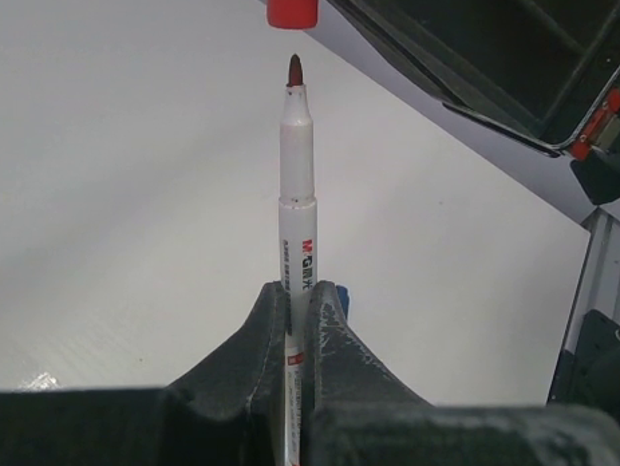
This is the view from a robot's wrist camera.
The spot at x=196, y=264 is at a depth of 40.2 cm.
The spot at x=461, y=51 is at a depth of 12.0 cm.
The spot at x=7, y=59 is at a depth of 47.2 cm.
